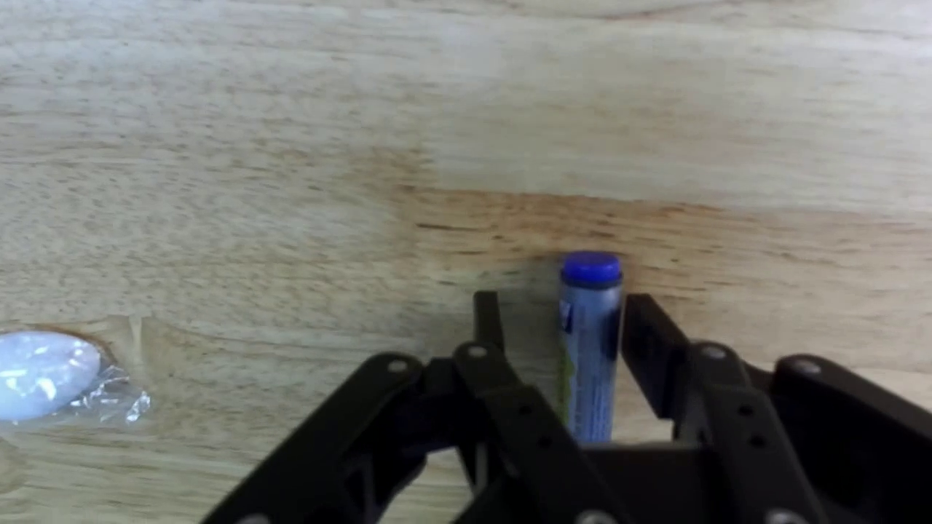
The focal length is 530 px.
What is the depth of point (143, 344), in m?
0.19
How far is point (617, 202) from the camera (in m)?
0.17
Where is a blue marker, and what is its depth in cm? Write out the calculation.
Position in the image: (590, 275)
Edge pixels: (563, 346), (617, 348)
Span in pixels = √((617 − 563)² + (348 − 346)²) = 54 px
Physical span ≈ 1.7 cm
Depth = focal length × physical span ÷ span in pixels = 530 × 1.7 ÷ 54 = 16.7 cm
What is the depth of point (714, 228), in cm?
16.6
